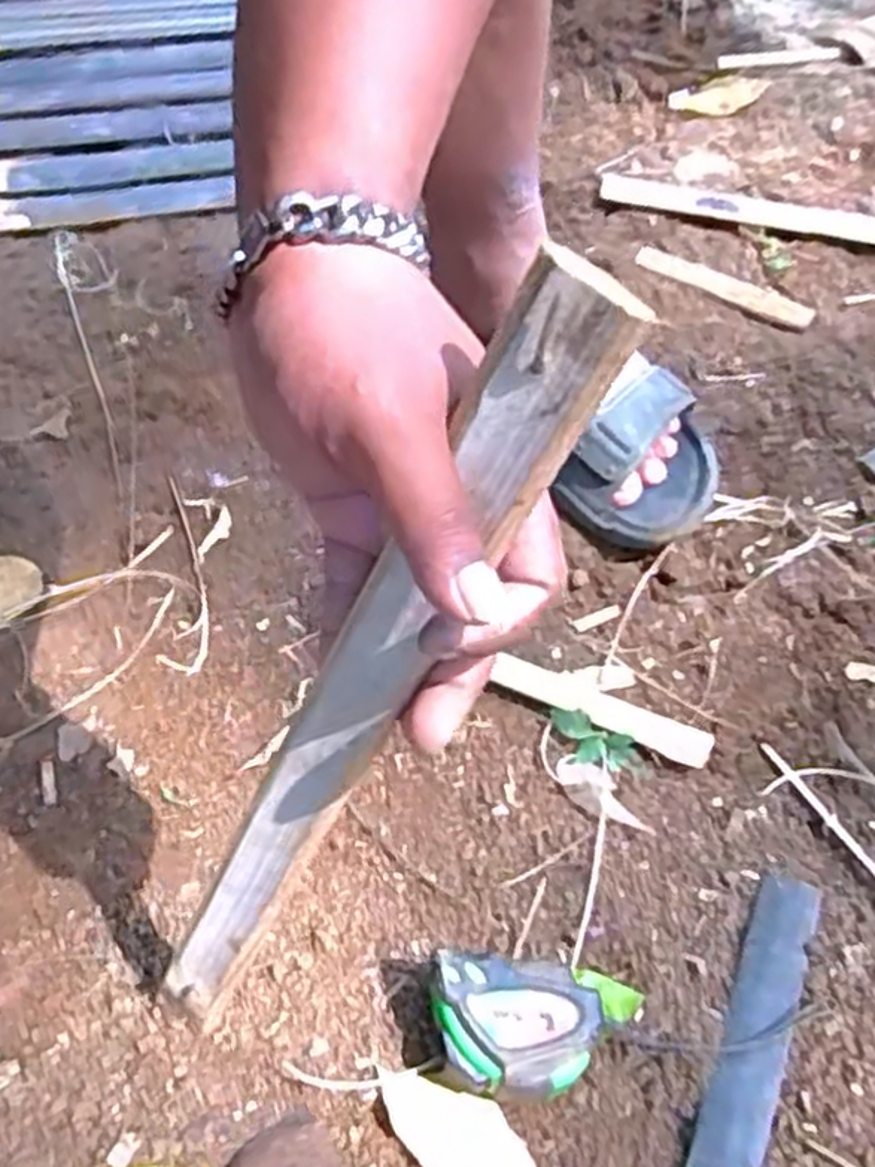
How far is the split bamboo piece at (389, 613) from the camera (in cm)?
36.4
